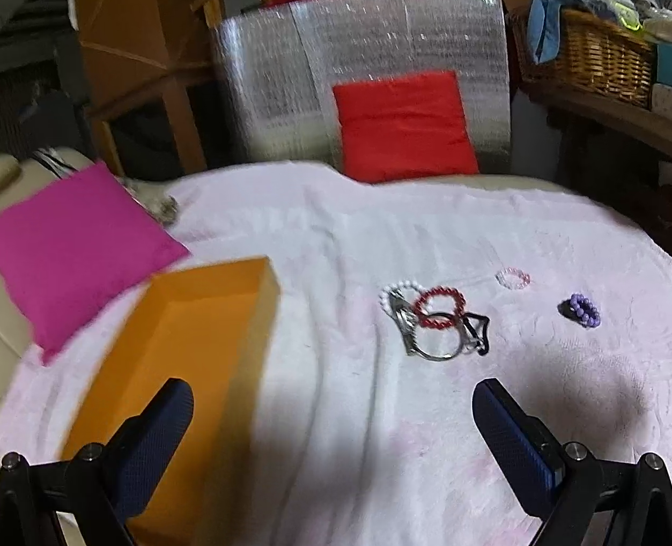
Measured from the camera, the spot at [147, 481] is 65mm away.
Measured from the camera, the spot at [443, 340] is 342mm away.
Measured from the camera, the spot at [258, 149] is 1157mm away.
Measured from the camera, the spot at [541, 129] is 949mm away.
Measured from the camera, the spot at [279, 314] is 435mm away.
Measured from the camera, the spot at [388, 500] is 218mm away.
